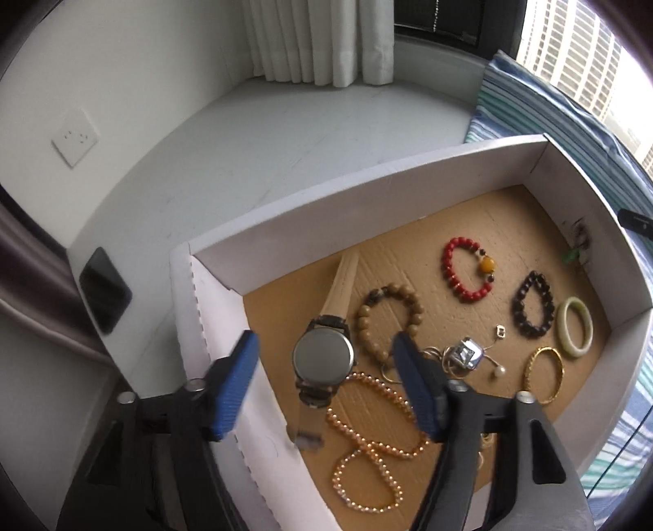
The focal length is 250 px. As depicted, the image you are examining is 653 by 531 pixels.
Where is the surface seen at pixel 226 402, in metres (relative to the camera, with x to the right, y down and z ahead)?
(-0.032, 0.044, 0.071)

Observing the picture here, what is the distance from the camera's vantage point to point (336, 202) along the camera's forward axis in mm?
186

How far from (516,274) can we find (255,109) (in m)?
0.54

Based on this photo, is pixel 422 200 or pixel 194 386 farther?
pixel 422 200

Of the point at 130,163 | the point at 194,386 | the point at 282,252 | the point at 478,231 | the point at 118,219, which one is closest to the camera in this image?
the point at 194,386

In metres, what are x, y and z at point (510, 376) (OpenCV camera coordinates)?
(0.186, 0.106, 0.185)

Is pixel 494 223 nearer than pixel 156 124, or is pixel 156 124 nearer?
pixel 494 223

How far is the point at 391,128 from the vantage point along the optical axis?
1.207 ft

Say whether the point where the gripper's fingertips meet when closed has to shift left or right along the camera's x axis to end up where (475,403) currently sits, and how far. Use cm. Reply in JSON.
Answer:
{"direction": "right", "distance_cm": 4.8}

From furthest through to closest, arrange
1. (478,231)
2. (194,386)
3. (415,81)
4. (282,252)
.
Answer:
(415,81) > (478,231) > (282,252) > (194,386)

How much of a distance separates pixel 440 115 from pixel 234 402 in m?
0.54

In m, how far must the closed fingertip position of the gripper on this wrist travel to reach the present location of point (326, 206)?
0.10

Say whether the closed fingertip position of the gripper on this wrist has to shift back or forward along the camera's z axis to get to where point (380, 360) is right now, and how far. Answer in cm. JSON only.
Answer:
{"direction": "forward", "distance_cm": 7.5}

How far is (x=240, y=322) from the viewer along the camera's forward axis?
21.0cm

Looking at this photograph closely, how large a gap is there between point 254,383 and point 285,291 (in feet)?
0.32

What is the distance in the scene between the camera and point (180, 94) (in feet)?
1.34

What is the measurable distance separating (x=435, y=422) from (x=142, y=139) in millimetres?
643

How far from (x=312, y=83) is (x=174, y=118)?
0.34 metres

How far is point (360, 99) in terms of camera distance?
16.64 inches

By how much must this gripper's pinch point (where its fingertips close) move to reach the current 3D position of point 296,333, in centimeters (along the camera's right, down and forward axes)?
(-2.5, 2.3, 9.6)

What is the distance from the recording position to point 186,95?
423mm

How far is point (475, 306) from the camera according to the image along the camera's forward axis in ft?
0.73

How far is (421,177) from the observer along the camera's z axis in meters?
0.20

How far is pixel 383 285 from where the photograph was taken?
24.1 cm

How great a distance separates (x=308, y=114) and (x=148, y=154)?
0.36m

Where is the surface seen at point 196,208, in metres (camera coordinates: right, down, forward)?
(-0.180, -0.087, 0.317)

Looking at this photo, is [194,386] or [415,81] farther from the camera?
[415,81]
